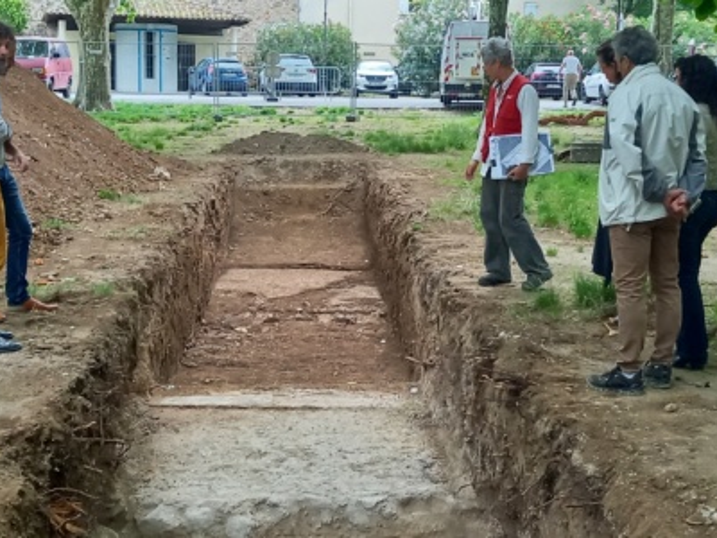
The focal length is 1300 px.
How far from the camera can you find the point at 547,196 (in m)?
14.5

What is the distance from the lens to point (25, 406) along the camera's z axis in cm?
616

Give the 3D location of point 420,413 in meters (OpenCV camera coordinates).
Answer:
(0.45, 1.05, 9.42)

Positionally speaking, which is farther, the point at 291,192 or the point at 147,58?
the point at 147,58

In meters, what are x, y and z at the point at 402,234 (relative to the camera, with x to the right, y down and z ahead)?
(0.44, -0.35, 13.02)

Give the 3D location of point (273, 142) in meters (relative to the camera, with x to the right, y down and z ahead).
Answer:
(-1.37, -2.03, 20.80)

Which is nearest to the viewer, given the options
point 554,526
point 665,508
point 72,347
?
point 665,508

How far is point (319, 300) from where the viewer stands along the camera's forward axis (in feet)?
47.0

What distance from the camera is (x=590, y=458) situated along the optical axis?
5.59 m

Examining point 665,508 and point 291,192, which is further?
point 291,192

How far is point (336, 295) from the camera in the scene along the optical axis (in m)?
14.6

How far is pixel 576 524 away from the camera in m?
5.59

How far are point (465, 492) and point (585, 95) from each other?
3369cm

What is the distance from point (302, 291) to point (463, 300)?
5.99 meters

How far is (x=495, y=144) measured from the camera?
885 centimetres

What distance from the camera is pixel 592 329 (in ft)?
26.3

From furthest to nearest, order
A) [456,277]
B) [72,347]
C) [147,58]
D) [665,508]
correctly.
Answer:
[147,58] → [456,277] → [72,347] → [665,508]

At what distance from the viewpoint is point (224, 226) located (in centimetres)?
1729

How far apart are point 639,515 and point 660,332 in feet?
5.63

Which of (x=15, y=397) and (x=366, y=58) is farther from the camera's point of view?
(x=366, y=58)

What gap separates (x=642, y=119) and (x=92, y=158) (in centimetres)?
1075

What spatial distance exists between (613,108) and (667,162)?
366 millimetres

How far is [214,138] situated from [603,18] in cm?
3498
